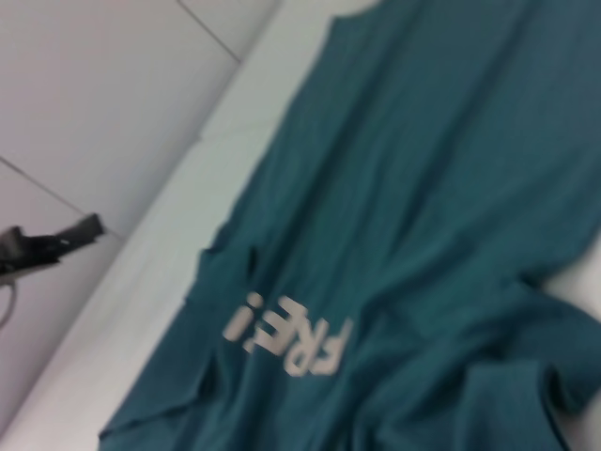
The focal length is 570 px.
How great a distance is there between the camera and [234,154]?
0.825 meters

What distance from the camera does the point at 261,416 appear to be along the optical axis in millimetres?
445

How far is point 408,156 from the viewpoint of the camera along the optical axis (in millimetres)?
519

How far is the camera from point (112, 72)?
936mm

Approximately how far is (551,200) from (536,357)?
11.3 centimetres

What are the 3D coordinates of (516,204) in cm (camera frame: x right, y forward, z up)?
(14.6, 39.6, 1.6)

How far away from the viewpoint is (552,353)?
12.28 inches

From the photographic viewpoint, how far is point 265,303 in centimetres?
54.2

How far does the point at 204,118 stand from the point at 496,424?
0.837 metres

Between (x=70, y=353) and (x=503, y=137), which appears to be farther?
(x=70, y=353)

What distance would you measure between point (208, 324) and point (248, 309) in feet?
0.215

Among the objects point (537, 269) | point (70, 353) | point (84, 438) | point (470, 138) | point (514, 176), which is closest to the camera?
point (537, 269)

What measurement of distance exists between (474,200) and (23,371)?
0.755 m

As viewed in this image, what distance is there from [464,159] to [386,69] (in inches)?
8.69

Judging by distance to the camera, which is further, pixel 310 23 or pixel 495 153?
pixel 310 23

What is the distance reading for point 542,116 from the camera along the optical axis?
431 millimetres

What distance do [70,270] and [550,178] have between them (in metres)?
0.778

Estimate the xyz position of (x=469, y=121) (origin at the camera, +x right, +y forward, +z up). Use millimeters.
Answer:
(139, 488, 91)

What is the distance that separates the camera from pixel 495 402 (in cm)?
31.7

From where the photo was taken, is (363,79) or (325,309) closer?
(325,309)

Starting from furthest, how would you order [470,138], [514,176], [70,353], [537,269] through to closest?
[70,353] > [470,138] > [514,176] > [537,269]

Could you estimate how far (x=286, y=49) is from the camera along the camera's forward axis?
36.59 inches

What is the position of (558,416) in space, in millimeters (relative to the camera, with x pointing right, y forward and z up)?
(131, 298, -98)
